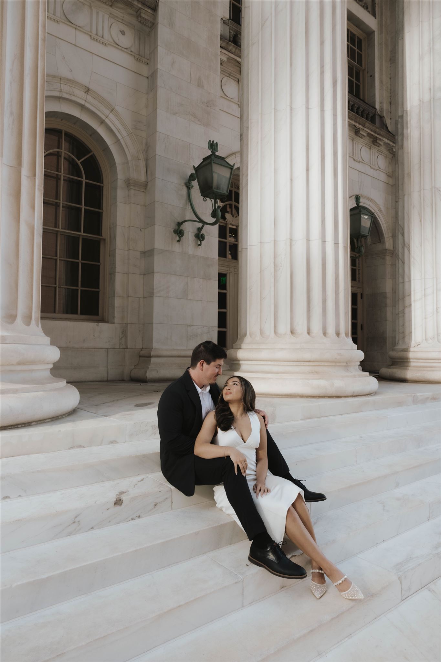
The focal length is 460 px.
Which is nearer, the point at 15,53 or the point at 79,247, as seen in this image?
the point at 15,53

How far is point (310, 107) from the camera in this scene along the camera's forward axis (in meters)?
6.79

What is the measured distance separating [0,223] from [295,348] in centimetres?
399

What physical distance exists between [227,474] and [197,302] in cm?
720

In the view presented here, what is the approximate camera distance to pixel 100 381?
9258 mm

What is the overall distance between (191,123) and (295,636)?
1014cm

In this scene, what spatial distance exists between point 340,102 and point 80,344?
20.5 feet

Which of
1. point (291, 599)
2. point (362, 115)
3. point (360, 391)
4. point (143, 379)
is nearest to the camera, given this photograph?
point (291, 599)

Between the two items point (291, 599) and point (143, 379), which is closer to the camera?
point (291, 599)

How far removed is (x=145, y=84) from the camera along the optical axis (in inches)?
401

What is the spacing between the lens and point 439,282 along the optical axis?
9.91m

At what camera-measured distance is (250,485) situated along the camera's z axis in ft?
11.6

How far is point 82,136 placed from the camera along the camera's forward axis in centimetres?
951

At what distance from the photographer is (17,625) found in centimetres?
244

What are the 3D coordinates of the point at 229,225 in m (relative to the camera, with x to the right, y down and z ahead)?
(0.24, -2.89, 12.62)

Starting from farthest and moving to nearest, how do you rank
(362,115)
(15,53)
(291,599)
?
(362,115)
(15,53)
(291,599)

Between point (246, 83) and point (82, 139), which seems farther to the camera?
point (82, 139)

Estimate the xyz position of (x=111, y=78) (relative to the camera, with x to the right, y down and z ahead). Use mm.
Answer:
(-2277, -5264, 9633)

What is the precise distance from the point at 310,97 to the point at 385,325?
40.0ft

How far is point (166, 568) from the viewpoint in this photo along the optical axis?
3.02 metres

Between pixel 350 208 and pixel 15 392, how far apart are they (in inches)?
566

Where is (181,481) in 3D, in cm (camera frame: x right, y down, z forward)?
(-30, 116, 356)

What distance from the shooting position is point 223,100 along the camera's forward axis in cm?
1159
